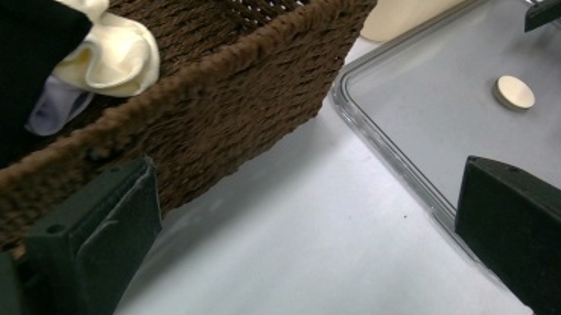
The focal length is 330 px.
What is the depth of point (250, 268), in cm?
19.1
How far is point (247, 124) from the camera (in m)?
0.180
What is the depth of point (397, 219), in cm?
22.1
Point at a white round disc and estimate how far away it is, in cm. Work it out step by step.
Position in the image: (514, 93)
Edges: (496, 84), (533, 102)
Size in the image = sqrt((533 - 496)^2 + (102 - 84)^2) = 41 px
True size ≈ 3.5 cm
Distance from the camera = focal length * true size / size in the image = 330 * 3.5 / 41 = 28.2 cm
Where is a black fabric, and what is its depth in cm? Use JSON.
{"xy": [17, 31], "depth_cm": 15.8}
